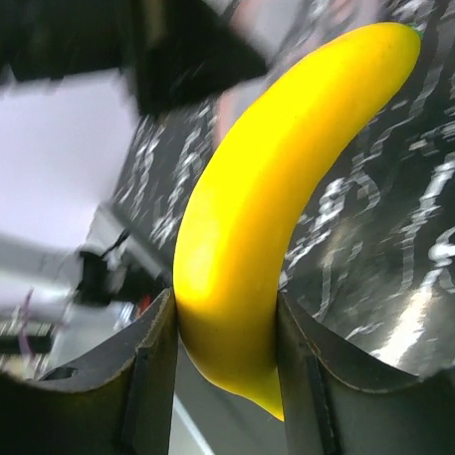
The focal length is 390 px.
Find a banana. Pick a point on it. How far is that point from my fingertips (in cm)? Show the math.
Where the fingertips would meet: pixel (228, 294), depth ≈ 14.9 cm
Banana: pixel (259, 219), depth ≈ 11.8 cm
Ahead = object depth - fingertip depth = 11.8 - 14.9 = -3.1 cm
Right of the fingertips ≈ 1.0 cm
Down from the fingertips ≈ -2.6 cm
Straight-line distance = √(ahead² + right² + down²) = √((-3.1)² + 1.0² + (-2.6)²) = 4.2 cm
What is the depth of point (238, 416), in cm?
46.1
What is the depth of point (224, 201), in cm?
11.8
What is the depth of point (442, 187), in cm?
33.2
